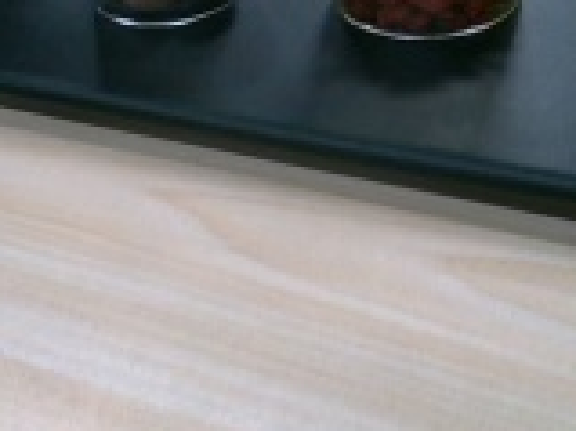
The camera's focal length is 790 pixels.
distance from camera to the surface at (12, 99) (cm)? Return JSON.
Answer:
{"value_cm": 26.7}
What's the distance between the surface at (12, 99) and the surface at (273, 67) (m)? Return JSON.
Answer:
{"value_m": 0.091}
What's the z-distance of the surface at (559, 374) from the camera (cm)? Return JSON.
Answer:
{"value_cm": 18.1}
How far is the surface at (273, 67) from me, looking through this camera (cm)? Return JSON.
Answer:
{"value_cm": 26.9}
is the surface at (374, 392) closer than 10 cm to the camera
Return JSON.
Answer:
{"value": false}
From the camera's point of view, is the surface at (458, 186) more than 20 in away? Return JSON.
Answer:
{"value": false}
